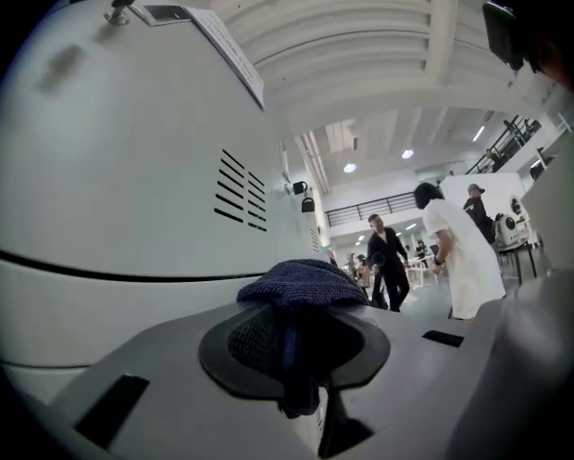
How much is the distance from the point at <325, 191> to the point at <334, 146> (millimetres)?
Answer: 2203 mm
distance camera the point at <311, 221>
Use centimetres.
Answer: 40.6 cm
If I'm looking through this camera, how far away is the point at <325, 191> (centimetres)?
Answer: 605.6 cm
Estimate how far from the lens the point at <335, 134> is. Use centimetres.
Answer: 365.2 cm
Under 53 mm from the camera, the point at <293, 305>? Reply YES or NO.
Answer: NO
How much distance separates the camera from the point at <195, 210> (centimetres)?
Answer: 7.3 cm
